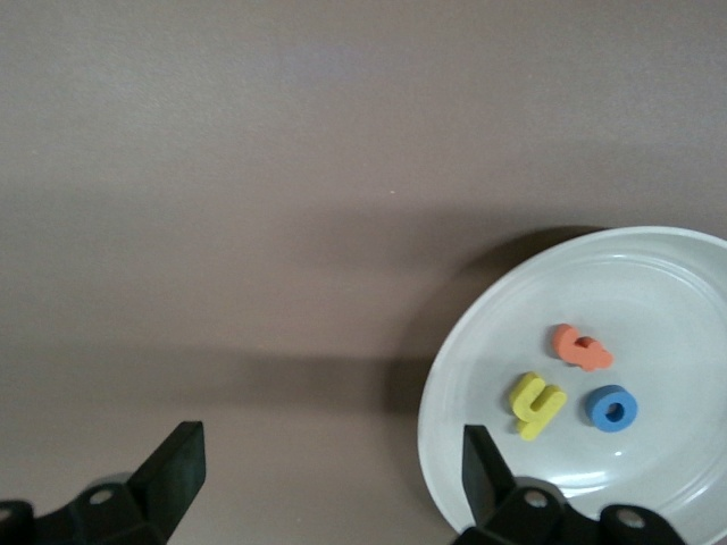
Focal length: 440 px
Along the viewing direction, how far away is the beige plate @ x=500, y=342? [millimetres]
225 millimetres
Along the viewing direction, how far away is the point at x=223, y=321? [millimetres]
227 millimetres
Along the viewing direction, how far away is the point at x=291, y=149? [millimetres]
206 millimetres
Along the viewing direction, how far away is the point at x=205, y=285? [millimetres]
222 millimetres
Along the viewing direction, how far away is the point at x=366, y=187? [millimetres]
211 millimetres
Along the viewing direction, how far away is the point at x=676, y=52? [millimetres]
199 millimetres
